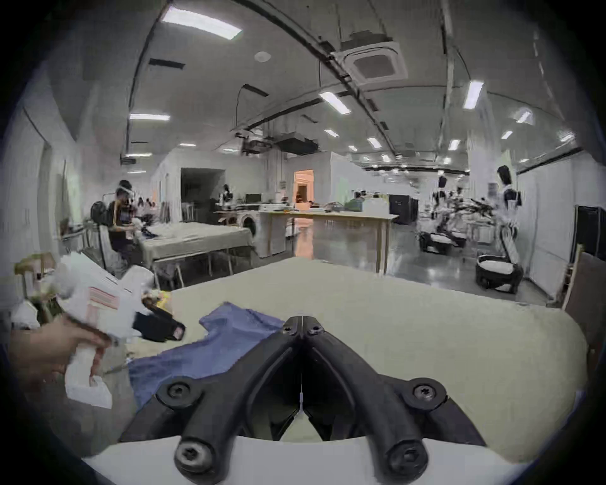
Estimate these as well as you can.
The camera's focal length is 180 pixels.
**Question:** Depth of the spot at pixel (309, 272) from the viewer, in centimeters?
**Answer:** 105.2 cm

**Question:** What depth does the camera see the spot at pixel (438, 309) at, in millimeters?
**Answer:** 581 mm

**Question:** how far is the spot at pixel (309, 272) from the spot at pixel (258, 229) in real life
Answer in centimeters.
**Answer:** 183.4 cm

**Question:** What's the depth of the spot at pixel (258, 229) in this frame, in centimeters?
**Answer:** 269.5 cm

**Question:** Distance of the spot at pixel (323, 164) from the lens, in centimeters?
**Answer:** 702.2 cm

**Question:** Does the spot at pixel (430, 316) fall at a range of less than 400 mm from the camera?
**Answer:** no

